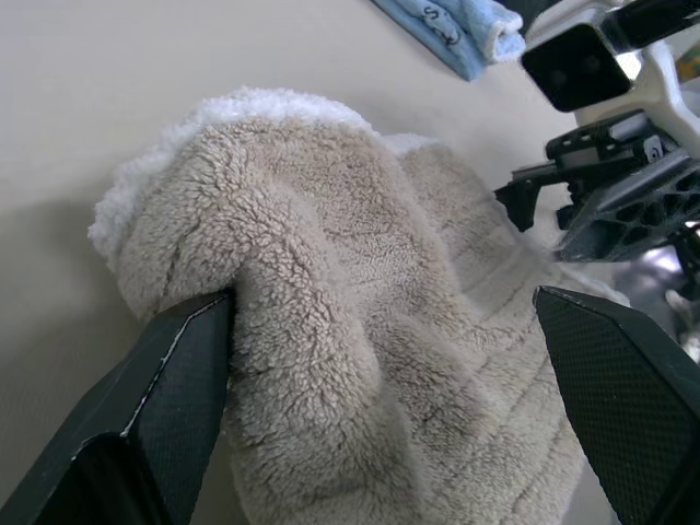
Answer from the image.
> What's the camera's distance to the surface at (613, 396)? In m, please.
About 0.073 metres from the camera.
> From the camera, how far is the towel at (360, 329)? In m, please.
About 0.093 metres from the camera.
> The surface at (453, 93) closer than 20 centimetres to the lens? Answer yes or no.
No
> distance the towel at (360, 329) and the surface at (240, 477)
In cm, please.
Estimated: 3.9 centimetres.
